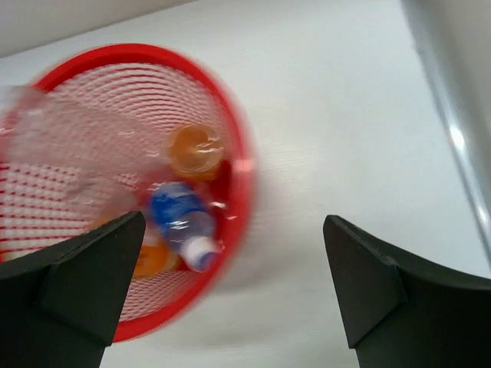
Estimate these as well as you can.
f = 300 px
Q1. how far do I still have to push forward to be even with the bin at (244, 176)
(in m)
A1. 0.085 m

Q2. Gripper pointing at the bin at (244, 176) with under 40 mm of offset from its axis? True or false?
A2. false

